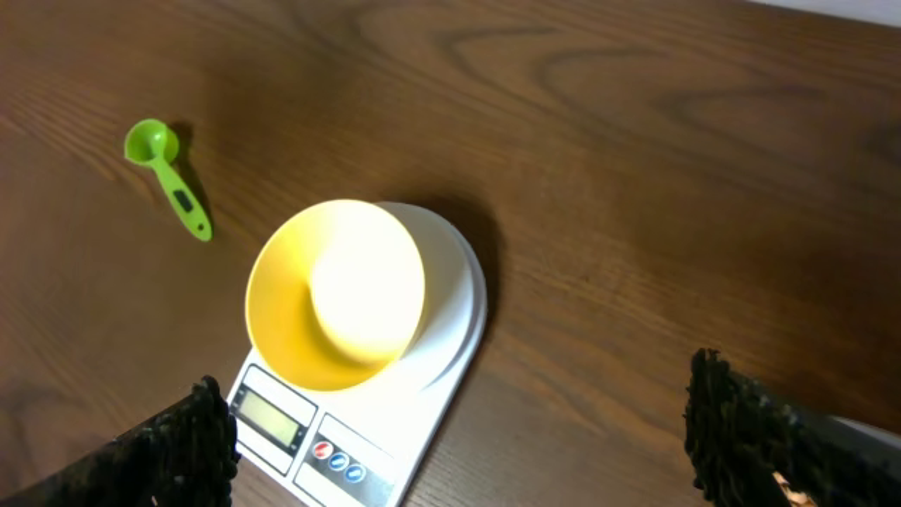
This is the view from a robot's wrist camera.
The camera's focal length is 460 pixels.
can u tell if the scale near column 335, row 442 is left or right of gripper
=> left
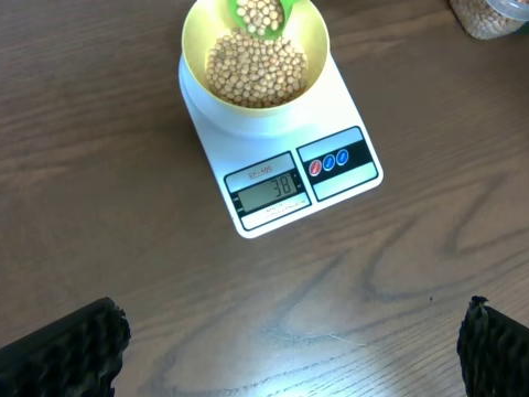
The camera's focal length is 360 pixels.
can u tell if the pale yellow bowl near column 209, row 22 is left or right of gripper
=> left
